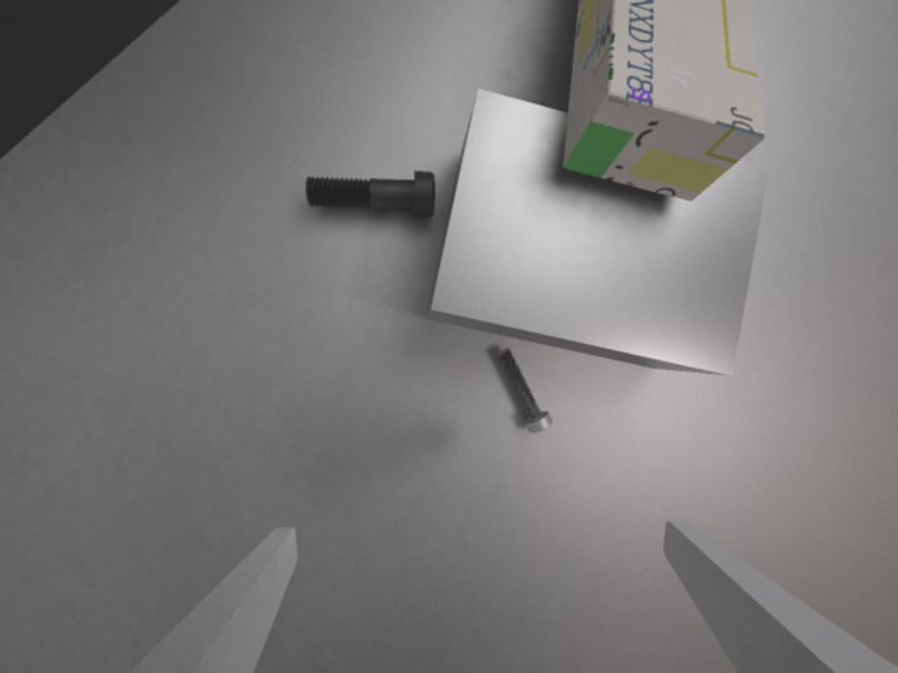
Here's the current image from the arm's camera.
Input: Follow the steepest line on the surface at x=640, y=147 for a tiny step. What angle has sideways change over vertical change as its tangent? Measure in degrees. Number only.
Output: 17
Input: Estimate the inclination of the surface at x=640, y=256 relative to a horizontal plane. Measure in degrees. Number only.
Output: 0
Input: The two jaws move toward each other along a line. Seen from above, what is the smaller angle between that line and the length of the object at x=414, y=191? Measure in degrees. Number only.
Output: 0
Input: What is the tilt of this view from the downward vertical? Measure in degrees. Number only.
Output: 6
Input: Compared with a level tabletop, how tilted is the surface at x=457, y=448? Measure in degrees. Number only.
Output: 0
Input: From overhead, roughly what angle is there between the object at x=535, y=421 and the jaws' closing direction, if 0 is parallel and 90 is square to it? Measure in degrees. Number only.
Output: 64
